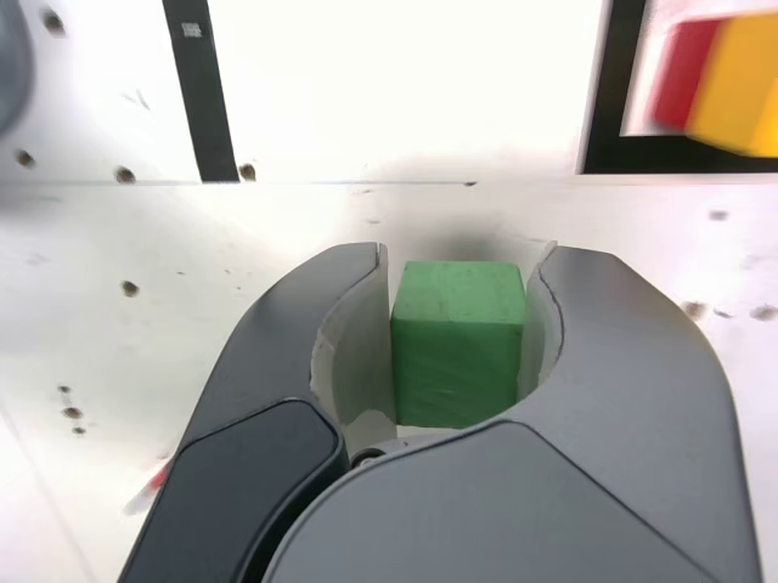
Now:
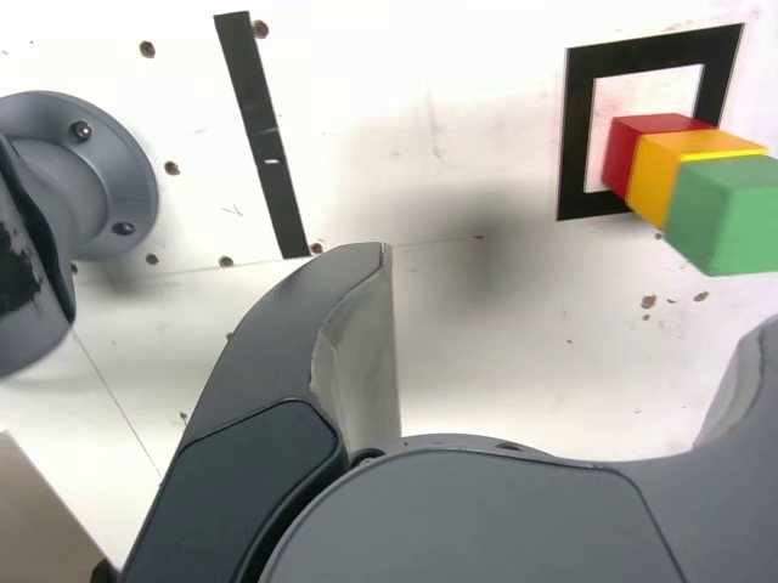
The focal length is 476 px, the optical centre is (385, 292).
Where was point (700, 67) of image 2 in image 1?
out of view
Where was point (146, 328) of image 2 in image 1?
[17, 259]
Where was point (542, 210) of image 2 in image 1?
[561, 158]
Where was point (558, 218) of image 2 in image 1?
[580, 170]
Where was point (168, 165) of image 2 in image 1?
[49, 20]
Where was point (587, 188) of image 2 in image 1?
[625, 132]
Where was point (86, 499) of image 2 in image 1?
out of view
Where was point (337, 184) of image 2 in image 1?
[281, 77]
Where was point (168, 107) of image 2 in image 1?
out of view
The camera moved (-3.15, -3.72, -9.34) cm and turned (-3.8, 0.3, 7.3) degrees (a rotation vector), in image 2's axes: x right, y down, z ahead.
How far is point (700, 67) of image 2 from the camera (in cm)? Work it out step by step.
In image 1: out of view, so can't triangulate
Depth ~ 27.2 cm
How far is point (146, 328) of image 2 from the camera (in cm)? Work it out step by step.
In image 1: (17, 259)
Lens distortion: small
Without the rotation = (17, 259) rotated by (3.8, -0.3, -7.3) degrees = (8, 275)
Disparity in x = 8 - 146 = -138 px
Pixels from centre = 8 - 385 = -377 px
Depth = (focal length * move right - pixels from centre * move ahead) / disparity = (476 * (-3.15) - (-377) * (-9.34)) / (-138) = (-1499.4 - 3521.18) / (-138) = -5020.58 / (-138) = 36.4 cm
